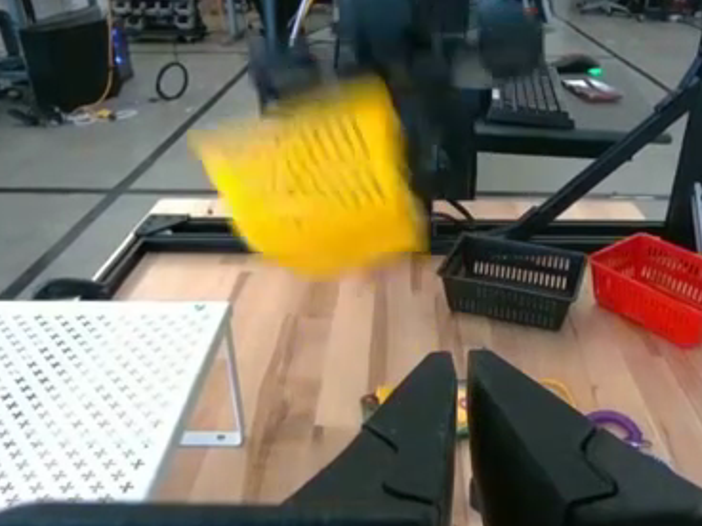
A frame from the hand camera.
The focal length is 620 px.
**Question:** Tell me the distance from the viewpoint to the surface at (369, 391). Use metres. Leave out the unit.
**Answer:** 0.59

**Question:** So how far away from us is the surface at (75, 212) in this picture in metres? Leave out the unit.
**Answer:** 3.05

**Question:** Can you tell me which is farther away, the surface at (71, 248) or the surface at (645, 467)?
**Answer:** surface at (71, 248)

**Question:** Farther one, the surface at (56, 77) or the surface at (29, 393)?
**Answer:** surface at (56, 77)

